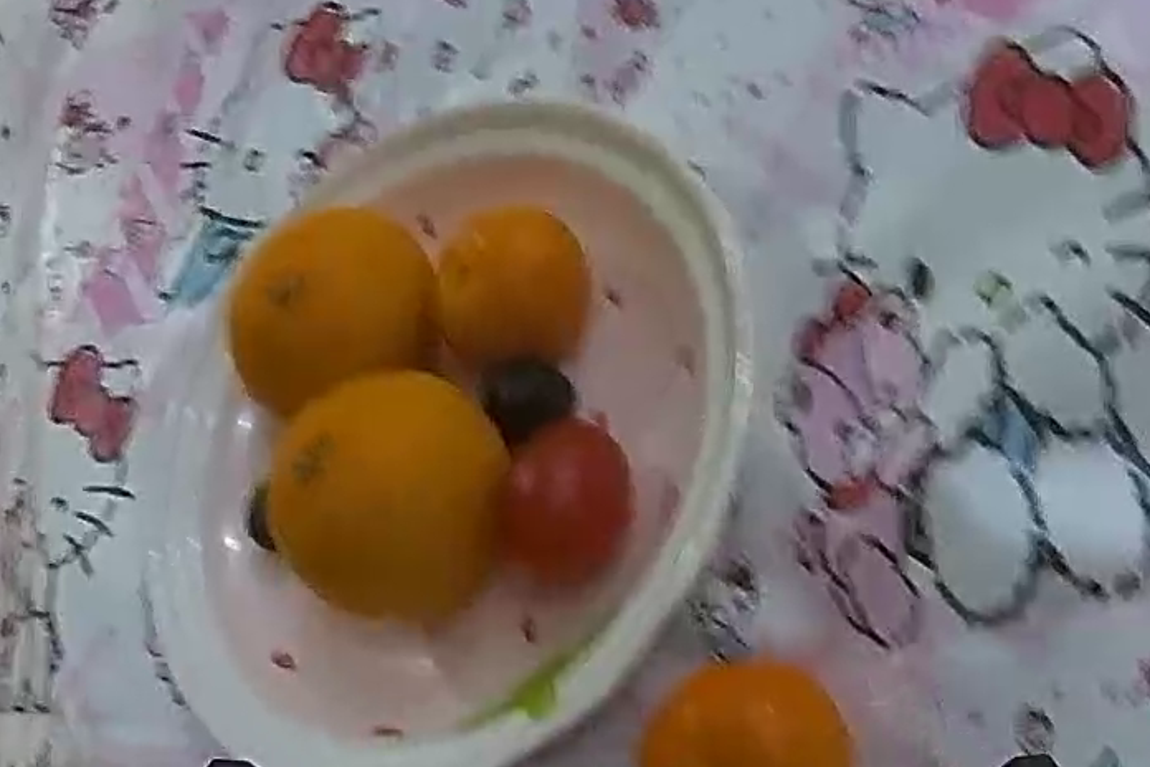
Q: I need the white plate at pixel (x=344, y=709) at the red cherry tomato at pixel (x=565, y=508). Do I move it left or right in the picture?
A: Right.
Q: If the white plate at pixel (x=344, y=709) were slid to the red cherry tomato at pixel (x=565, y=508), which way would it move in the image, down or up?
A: Up.
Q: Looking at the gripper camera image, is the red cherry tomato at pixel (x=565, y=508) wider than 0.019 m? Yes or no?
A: Yes.
